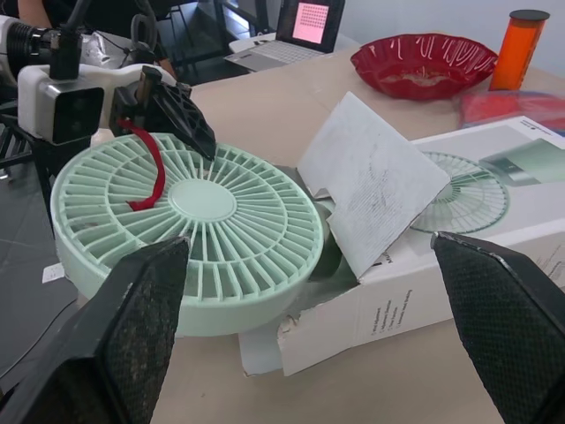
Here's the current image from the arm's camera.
(1) Give the depth of the point at (364, 294) relative to the camera. Give it in m.
Solution: 0.220
(2) Hey, which is nearer the camera, the point at (219, 301) or the point at (171, 193)?
Solution: point at (219, 301)
(3) Could you estimate how far the point at (152, 273) is from the camera in m?
Solution: 0.074
(4) Which is farther out, the point at (312, 379) or the point at (71, 66)?
Solution: point at (312, 379)
